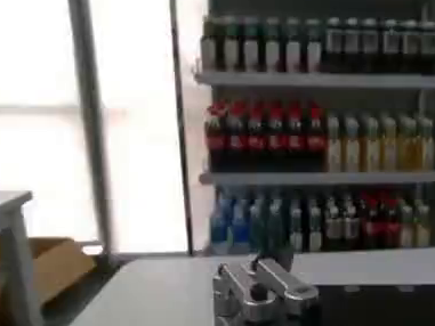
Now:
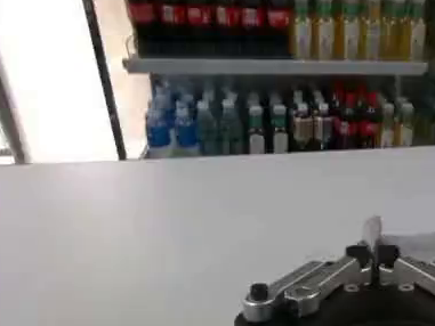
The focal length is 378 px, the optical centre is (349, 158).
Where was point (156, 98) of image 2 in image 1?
[219, 203]
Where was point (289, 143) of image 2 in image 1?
[322, 240]
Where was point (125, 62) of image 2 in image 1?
[200, 176]
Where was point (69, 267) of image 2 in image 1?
[184, 316]
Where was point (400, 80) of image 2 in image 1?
[420, 186]
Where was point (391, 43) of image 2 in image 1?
[406, 158]
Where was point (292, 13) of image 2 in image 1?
[326, 137]
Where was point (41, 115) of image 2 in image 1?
[127, 213]
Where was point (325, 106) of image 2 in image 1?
[353, 209]
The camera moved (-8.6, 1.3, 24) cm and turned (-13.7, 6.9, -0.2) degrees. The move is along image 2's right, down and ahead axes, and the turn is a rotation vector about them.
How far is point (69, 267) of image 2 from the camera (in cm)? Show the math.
In image 1: (184, 316)
Lens distortion: small
With the camera's turn undone = (184, 316) rotated by (13.7, -6.9, 0.2) degrees = (140, 223)
Parallax in x = 140 - 69 = 71 px
Pixels from centre = 140 - 349 = -209 px
Depth = (focal length * move right - pixels from centre * move ahead) / parallax = (378 * (-8.6) - (-209) * 24) / 71 = (-3250.8 - (-5016)) / 71 = 1765.2 / 71 = 24.9 cm
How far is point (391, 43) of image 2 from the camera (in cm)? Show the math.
In image 1: (406, 158)
Lens distortion: small
With the camera's turn undone = (406, 158) rotated by (13.7, -6.9, 0.2) degrees = (361, 66)
Parallax in x = 361 - 391 = -30 px
Pixels from centre = 361 - 349 = 12 px
Depth = (focal length * move right - pixels from centre * move ahead) / parallax = (378 * (-8.6) - 12 * 24) / (-30) = (-3250.8 - 288) / (-30) = -3538.8 / (-30) = 118.0 cm
